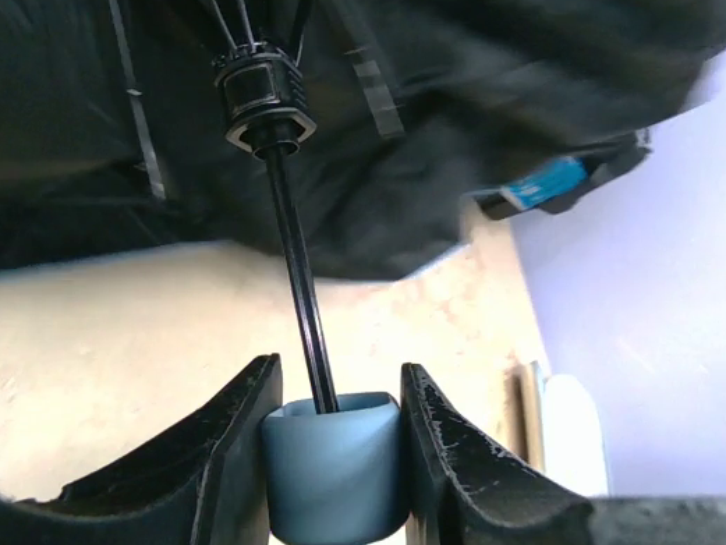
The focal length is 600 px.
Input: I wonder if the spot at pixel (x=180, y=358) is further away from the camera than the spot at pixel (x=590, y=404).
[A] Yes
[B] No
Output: [B]
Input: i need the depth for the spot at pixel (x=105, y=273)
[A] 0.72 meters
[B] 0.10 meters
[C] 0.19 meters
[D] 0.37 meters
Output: [D]
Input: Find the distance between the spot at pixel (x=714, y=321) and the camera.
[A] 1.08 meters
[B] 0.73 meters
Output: [B]
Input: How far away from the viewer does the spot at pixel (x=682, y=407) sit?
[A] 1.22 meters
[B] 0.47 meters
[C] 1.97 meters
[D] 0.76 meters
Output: [D]
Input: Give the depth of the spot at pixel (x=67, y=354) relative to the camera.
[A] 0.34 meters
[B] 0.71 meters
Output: [A]
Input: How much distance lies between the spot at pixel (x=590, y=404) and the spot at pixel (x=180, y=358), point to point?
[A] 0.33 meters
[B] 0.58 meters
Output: [B]
